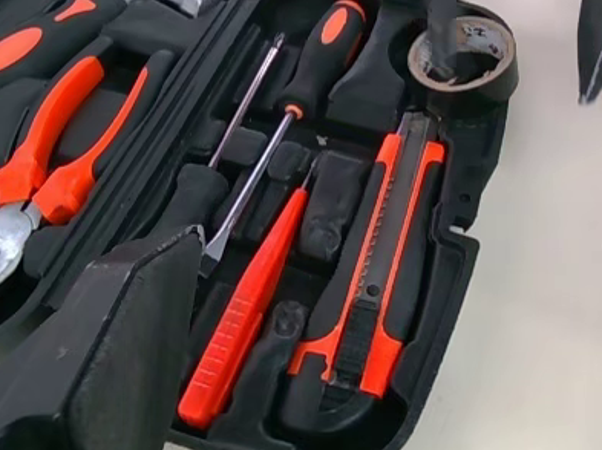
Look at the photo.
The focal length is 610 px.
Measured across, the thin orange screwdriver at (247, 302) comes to 1.4 cm.
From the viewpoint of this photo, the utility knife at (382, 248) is 24.2 cm away.
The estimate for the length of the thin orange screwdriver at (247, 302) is 10.4 cm.
